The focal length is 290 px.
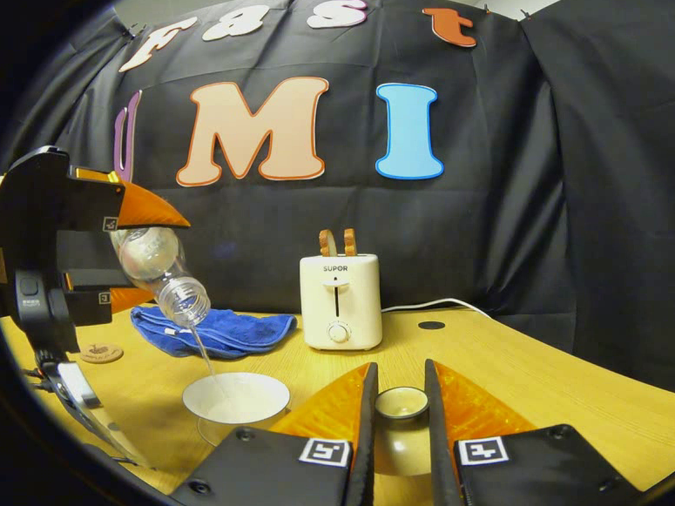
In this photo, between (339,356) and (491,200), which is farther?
(491,200)

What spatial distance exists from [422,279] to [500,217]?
0.279 m

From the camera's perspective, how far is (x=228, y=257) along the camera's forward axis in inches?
26.51

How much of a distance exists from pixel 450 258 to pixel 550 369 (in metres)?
0.435

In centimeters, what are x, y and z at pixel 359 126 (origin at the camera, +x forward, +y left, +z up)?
(64.3, -4.0, 36.0)

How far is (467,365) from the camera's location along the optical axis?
33.6 cm

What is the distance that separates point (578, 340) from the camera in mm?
517

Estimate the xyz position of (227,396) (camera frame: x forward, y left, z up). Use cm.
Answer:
(19.8, 10.1, -13.5)

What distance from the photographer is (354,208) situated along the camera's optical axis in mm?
663

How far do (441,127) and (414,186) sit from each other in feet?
0.695

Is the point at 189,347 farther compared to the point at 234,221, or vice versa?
the point at 234,221

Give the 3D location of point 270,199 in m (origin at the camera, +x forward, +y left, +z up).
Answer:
(0.654, 0.166, 0.143)

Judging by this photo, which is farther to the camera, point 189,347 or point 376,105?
point 376,105

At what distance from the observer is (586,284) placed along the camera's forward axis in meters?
0.502

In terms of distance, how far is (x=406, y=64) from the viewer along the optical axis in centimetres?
63.9

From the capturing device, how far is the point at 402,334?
52.5cm

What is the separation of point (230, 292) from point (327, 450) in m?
0.687

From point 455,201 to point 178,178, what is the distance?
28.61 inches

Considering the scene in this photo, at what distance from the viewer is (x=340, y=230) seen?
668mm

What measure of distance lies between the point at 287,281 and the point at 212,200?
301 mm

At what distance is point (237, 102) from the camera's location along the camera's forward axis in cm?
62.0
